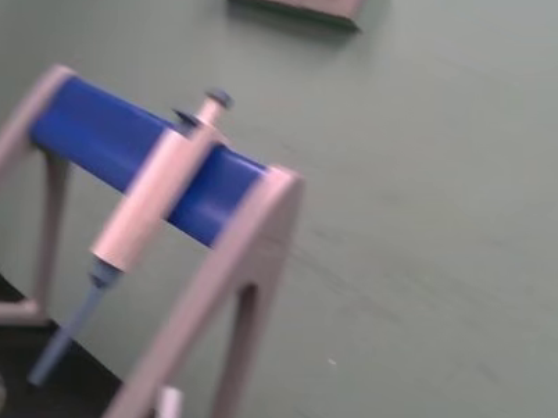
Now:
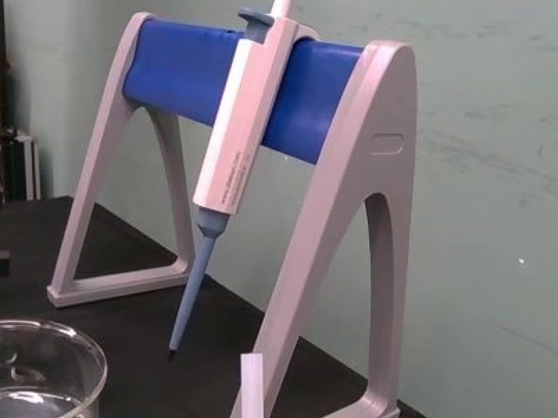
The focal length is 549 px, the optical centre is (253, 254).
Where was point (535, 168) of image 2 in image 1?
[356, 288]
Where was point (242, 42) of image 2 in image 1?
[170, 132]
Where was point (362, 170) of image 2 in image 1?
[248, 262]
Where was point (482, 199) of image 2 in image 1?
[311, 304]
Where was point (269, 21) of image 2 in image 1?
[198, 123]
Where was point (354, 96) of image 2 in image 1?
[255, 204]
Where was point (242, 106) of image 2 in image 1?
[158, 184]
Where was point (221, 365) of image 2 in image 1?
[61, 411]
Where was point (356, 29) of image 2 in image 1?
[236, 135]
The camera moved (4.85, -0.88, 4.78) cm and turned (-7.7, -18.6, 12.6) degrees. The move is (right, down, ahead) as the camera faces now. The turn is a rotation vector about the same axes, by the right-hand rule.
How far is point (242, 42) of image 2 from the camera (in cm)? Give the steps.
In image 1: (170, 132)
Lens distortion: small
Corrected for the turn = (170, 132) rotated by (7.7, 18.6, -12.6) degrees = (315, 55)
Parallax in x = 315 - 242 = 73 px
Pixels from centre = 315 - 253 = 62 px
Depth = (focal length * move right - pixels from centre * move ahead) / parallax = (549 * 4.85 - 62 * 4.78) / 73 = (2662.65 - 296.36) / 73 = 2366.29 / 73 = 32.4 cm
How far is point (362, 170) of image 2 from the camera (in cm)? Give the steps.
In image 1: (248, 262)
Lens distortion: small
Corrected for the turn = (248, 262) rotated by (7.7, 18.6, -12.6) degrees = (425, 167)
Parallax in x = 425 - 362 = 63 px
Pixels from centre = 425 - 253 = 172 px
Depth = (focal length * move right - pixels from centre * move ahead) / parallax = (549 * 4.85 - 172 * 4.78) / 63 = (2662.65 - 822.16) / 63 = 1840.49 / 63 = 29.2 cm
